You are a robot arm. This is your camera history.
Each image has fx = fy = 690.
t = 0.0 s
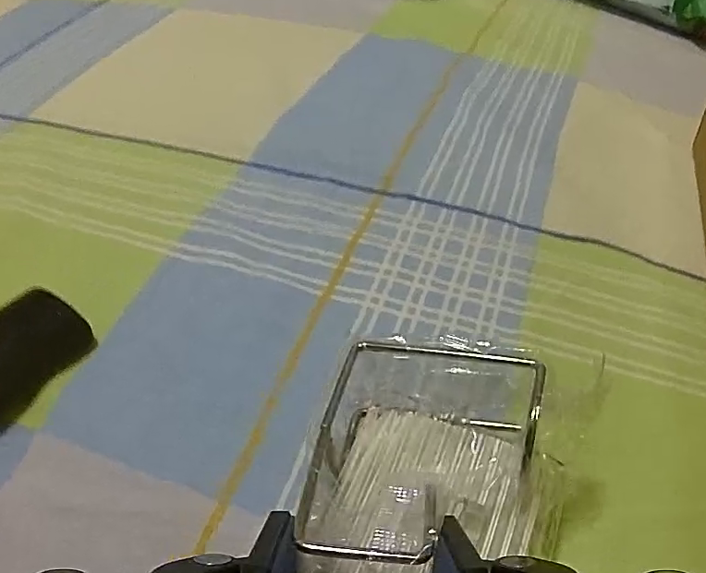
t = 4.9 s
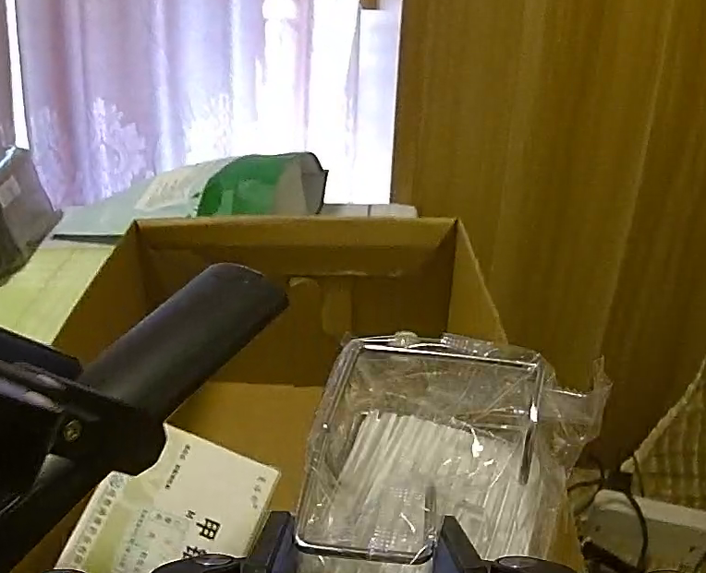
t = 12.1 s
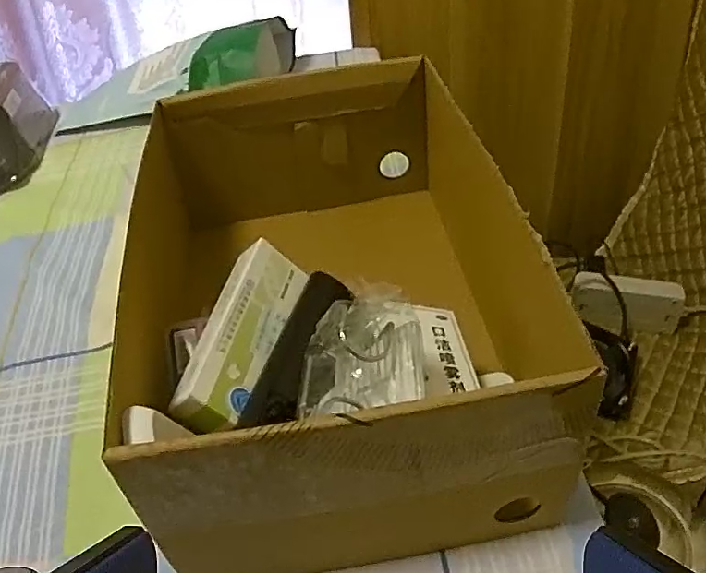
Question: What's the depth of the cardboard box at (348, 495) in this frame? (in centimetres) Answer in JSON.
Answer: {"result_cm": 29.7}

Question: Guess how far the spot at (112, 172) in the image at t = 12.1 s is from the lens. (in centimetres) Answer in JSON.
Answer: {"result_cm": 67.9}

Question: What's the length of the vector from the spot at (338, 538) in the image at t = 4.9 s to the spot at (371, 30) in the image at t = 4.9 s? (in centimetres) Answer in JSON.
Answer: {"result_cm": 143.7}

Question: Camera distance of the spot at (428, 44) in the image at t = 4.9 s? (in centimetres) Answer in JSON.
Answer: {"result_cm": 70.5}

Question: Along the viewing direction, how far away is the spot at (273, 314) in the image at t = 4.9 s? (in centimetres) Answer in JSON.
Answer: {"result_cm": 22.4}

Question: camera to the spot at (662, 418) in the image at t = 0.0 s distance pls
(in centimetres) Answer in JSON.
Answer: {"result_cm": 23.2}

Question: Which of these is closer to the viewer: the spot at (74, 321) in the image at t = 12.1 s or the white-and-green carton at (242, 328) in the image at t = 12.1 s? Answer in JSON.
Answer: {"result": "white-and-green carton at (242, 328) in the image at t = 12.1 s"}

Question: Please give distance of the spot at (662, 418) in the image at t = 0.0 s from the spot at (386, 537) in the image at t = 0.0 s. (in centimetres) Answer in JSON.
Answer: {"result_cm": 14.4}

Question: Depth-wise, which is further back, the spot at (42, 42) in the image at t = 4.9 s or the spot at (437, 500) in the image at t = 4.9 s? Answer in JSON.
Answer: {"result": "spot at (42, 42) in the image at t = 4.9 s"}

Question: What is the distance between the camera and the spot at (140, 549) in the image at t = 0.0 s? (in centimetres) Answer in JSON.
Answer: {"result_cm": 18.4}

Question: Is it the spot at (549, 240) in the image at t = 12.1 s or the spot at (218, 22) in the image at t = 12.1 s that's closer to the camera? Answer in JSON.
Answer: {"result": "spot at (549, 240) in the image at t = 12.1 s"}

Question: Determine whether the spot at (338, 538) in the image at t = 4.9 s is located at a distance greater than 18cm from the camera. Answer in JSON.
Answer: {"result": false}

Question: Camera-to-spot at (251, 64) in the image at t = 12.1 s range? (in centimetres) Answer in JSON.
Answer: {"result_cm": 70.3}

